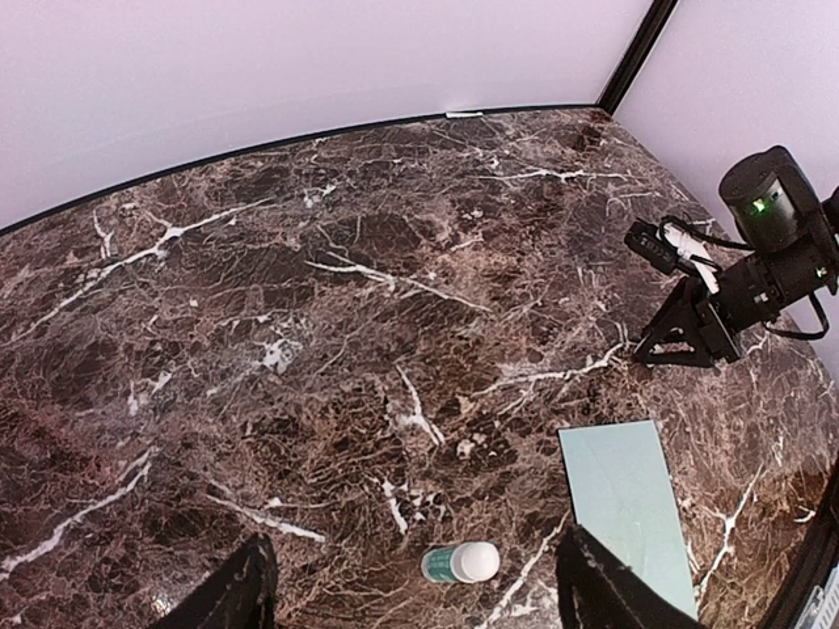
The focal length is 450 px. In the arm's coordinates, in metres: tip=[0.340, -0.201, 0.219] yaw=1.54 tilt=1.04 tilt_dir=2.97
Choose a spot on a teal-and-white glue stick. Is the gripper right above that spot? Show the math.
Teal-and-white glue stick: at (469, 562)
Going straight down, the gripper lands at: (342, 577)
Error right in the image ≈ 0.057 m
Error up in the image ≈ 0.006 m
Image right, in the arm's axes = (cos(yaw), sin(yaw)) = (cos(1.54), sin(1.54)) = (0.031, 1.000)
Image up, in the arm's axes = (-sin(yaw), cos(yaw)) = (-1.000, 0.031)
Move = error right × image right + error up × image up = 0.057 × (0.031, 1.000) + 0.006 × (-1.000, 0.031) = (-0.004, 0.057) m
Goal = tip + move = (0.340, -0.201) + (-0.004, 0.057) = (0.336, -0.144) m
Length of the move = √((-0.004)² + 0.057²) = 0.057 m
Lined up (within 0.02 m)? 0.057 ≥ 0.02, so no
